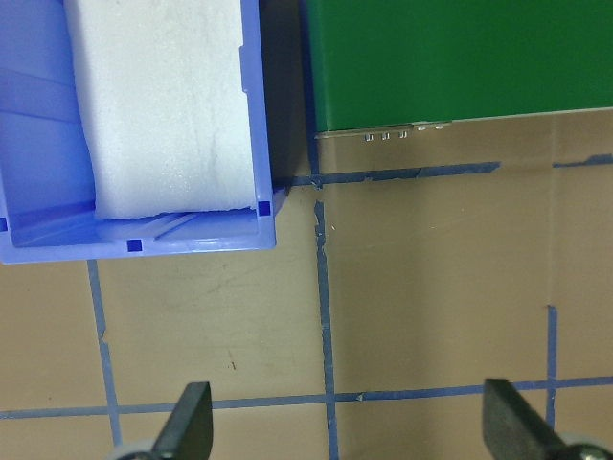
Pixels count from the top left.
pixel <313, 224> distance from viewpoint - 46 centimeters
pixel <547, 353> distance from viewpoint - 48 centimeters
pixel <258, 38> distance from viewpoint - 30 centimeters
pixel <200, 184> distance from viewpoint - 42 centimeters
pixel <568, 283> distance from viewpoint - 47 centimeters
pixel <208, 149> distance from viewpoint - 41 centimeters
distance camera to pixel <297, 265> - 47 centimeters
